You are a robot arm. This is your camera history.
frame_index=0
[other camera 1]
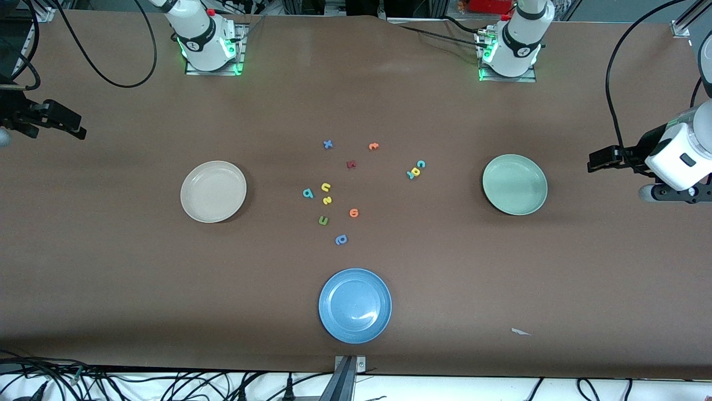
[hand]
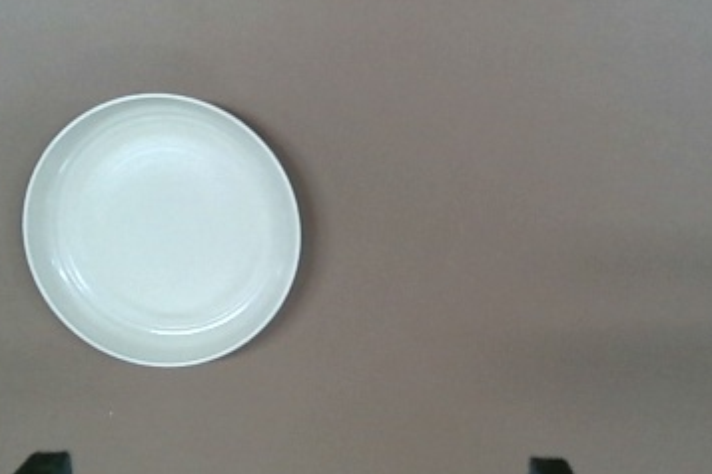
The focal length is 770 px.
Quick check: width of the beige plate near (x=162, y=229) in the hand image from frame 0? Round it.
0.20 m.

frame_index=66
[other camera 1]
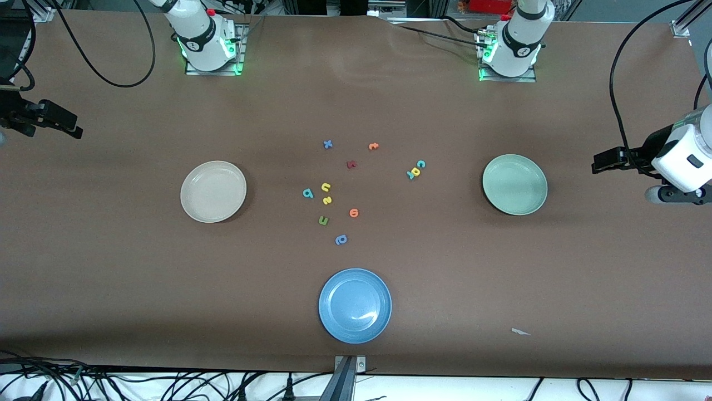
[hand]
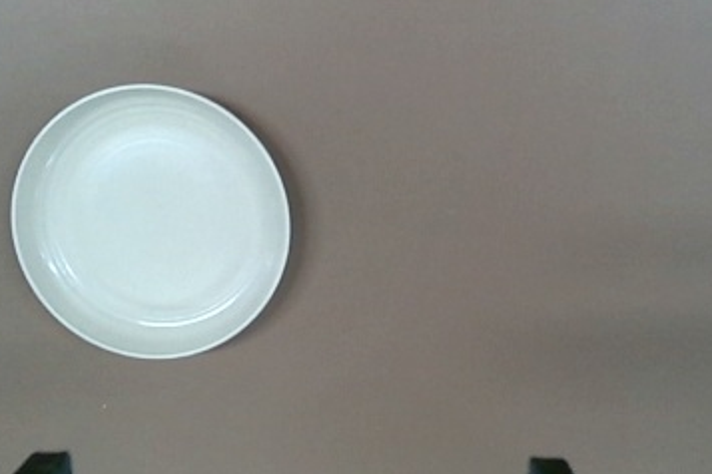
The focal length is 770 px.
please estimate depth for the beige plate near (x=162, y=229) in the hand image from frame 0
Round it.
0.57 m.

